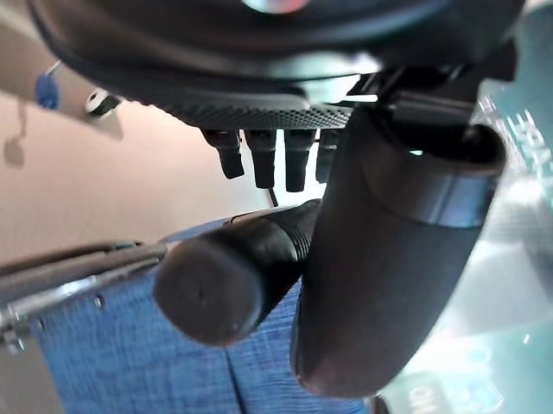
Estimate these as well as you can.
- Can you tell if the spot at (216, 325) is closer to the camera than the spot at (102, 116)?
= Yep
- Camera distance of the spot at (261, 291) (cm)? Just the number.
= 7.5
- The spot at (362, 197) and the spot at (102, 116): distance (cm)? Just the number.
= 99.8
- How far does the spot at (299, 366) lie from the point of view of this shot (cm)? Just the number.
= 7.9
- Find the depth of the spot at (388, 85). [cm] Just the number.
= 5.5
